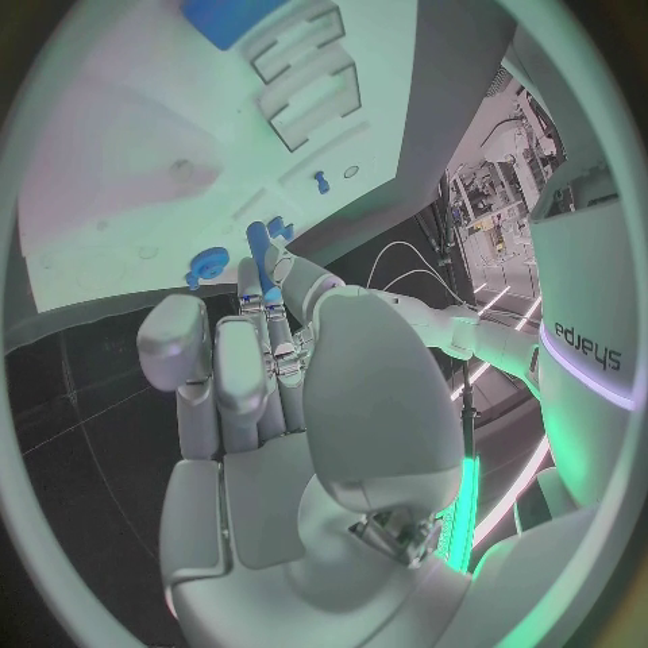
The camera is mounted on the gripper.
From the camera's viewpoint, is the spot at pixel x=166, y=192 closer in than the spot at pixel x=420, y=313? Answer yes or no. Yes.
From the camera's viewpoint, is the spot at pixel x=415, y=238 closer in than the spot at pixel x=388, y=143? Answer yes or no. No.
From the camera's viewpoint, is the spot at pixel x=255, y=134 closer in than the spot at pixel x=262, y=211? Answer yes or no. Yes.
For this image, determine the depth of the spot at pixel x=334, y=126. 13.2 centimetres.
